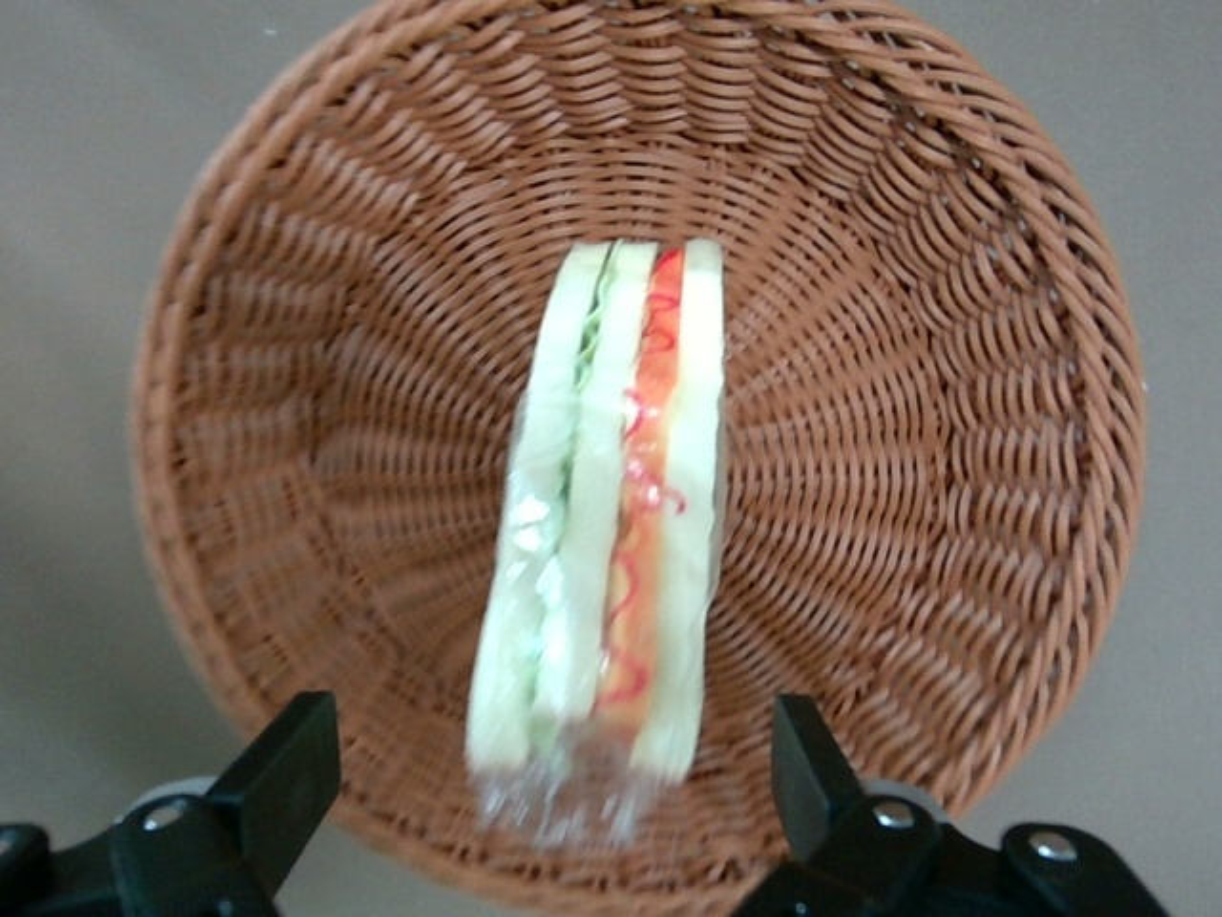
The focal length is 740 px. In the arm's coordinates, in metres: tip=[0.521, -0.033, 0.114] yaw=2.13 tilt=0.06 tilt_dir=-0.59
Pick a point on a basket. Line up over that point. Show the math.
Basket: pixel (936, 409)
Where the gripper would land: (561, 705)
Gap right in the image ≈ 0.118 m
Gap up in the image ≈ 0.053 m
Image right, in the arm's axes = (cos(yaw), sin(yaw)) = (cos(2.13), sin(2.13)) = (-0.531, 0.848)
Image up, in the arm's axes = (-sin(yaw), cos(yaw)) = (-0.848, -0.531)
Move = gap right * image right + gap up * image up = 0.118 * (-0.531, 0.848) + 0.053 * (-0.848, -0.531) = (-0.108, 0.072) m
New position = tip + move = (0.521, -0.033) + (-0.108, 0.072) = (0.413, 0.039) m
Length of the move = sqrt((-0.108)^2 + 0.072^2) = 0.130 m
Lined up before the move (within 0.02 m)? 0.130 >= 0.02, so no
